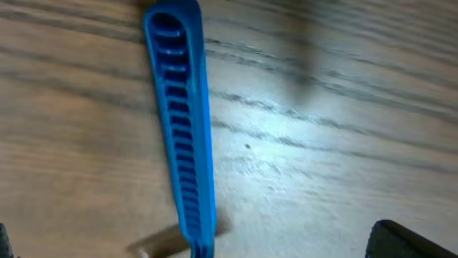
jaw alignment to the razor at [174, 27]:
0 in to the left, then 2 in up.
